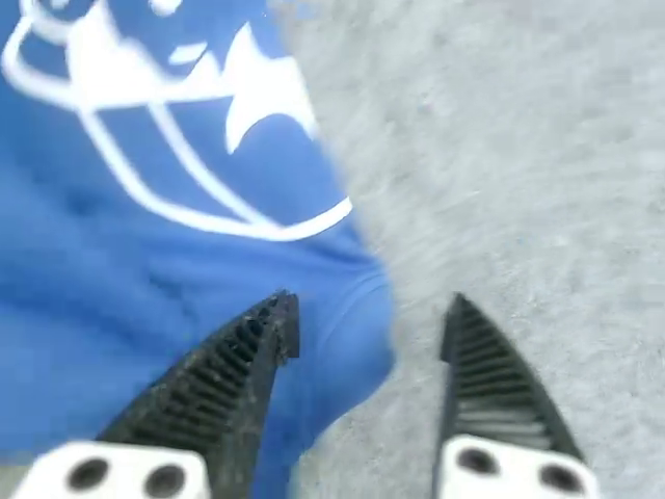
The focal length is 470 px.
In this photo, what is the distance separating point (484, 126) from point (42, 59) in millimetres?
154

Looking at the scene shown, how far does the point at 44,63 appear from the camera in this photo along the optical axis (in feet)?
0.47

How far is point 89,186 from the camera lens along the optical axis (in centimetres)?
15.4

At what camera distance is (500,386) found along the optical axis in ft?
0.31

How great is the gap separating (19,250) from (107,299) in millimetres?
31

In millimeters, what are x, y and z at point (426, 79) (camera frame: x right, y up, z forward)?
(37, 61, 175)

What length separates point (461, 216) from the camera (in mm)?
190

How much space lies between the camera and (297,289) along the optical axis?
0.18 meters

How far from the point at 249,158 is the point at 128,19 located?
0.06 metres

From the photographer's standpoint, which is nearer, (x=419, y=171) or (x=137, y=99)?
(x=137, y=99)

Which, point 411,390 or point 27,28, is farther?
point 411,390

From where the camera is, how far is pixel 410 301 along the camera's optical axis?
0.19 m

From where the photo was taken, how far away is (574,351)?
21.8 centimetres

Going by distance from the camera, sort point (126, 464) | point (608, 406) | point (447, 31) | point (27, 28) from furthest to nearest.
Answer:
point (608, 406) → point (447, 31) → point (27, 28) → point (126, 464)

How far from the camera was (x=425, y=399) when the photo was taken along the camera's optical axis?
0.20 meters

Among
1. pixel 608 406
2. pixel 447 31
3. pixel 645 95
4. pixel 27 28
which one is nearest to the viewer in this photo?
pixel 27 28

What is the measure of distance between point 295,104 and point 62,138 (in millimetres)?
76

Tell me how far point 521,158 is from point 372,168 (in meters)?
0.06

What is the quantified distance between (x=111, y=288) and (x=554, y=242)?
6.90 inches

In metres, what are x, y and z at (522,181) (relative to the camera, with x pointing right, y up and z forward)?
(0.080, 0.026, 0.194)

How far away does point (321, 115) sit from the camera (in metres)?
0.17

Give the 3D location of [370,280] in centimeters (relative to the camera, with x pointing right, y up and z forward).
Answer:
(1.7, -1.4, 18.4)

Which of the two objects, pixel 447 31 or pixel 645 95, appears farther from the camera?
pixel 645 95
